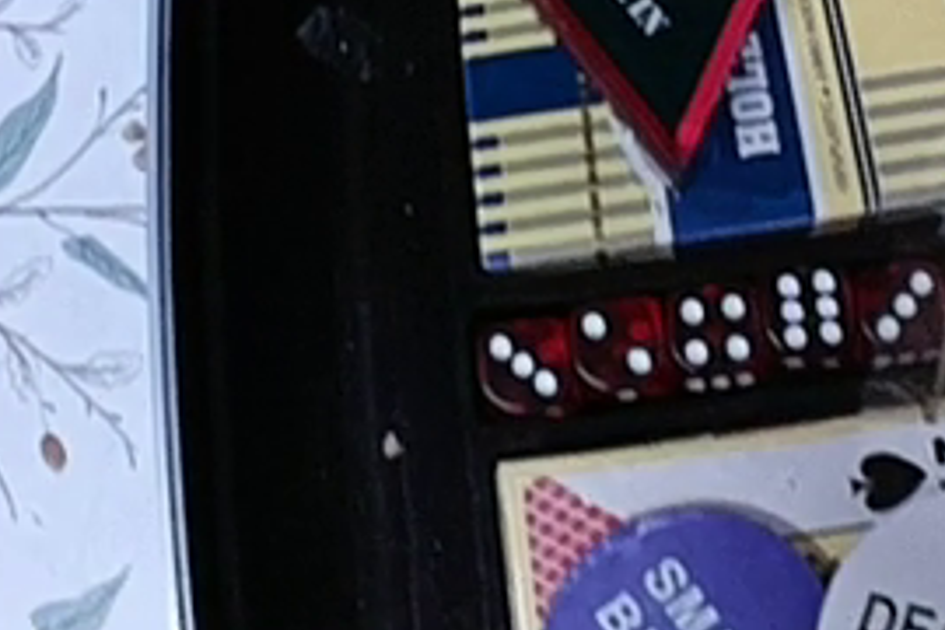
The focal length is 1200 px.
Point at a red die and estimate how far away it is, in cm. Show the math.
Position in the image: (530, 379)
Endpoints: (526, 320), (526, 414)
Apparent size = 414 − 320 = 94 px
Actual size ≈ 1.6 cm
Distance = focal length × actual size / apparent size = 1200 × 1.6 / 94 = 20.4 cm
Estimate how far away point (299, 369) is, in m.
0.21
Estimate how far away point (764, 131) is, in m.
0.20
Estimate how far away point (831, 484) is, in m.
0.18
